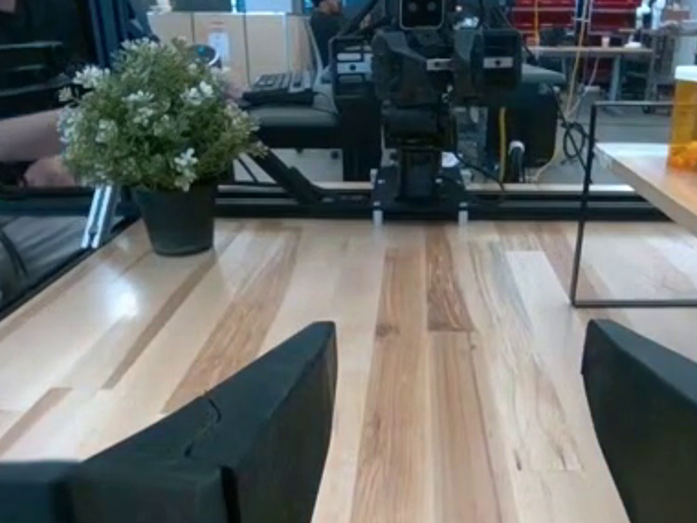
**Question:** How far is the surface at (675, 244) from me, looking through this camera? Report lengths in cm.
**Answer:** Approximately 63.5 cm

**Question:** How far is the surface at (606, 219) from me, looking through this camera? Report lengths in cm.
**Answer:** Approximately 72.2 cm

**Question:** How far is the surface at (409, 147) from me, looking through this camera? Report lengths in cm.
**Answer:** Approximately 71.9 cm

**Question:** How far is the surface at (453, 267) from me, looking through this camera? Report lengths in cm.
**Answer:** Approximately 60.3 cm

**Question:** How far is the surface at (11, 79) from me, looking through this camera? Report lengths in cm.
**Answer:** Approximately 86.9 cm

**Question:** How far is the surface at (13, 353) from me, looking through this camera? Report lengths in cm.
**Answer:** Approximately 48.5 cm

